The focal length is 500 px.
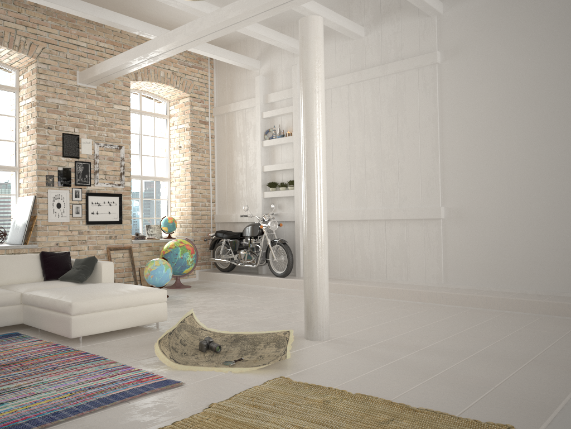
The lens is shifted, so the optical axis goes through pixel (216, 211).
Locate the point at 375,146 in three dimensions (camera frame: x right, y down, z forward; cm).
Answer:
(251, -103, 788)

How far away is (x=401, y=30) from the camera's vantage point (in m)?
7.59

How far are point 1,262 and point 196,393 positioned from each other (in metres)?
3.72

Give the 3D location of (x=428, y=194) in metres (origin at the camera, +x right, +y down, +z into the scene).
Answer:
(3.10, -0.25, 7.28)

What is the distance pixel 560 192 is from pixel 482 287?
60.5 inches

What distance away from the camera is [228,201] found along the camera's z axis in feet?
33.5

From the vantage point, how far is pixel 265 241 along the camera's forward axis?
9044 mm

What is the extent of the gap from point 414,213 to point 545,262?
5.75 feet

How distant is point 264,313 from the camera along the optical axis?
6.22 m

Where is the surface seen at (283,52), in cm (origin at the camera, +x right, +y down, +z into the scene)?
(123, -295, 921)

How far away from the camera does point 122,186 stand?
878cm

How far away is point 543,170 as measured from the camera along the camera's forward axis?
6274mm

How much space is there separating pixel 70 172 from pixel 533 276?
6.82 m

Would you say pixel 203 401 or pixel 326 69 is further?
pixel 326 69

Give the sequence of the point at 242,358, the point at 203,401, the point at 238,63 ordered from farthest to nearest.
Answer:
1. the point at 238,63
2. the point at 242,358
3. the point at 203,401

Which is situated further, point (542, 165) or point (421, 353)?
point (542, 165)

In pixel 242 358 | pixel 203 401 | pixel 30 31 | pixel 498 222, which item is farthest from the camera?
pixel 30 31

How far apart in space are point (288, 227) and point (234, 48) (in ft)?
12.7

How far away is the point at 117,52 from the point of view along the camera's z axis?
8817 mm

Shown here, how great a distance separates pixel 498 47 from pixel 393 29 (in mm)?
1577

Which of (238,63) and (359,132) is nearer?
(359,132)

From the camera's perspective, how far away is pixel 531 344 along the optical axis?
446cm

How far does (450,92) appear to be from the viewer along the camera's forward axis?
7.09 m
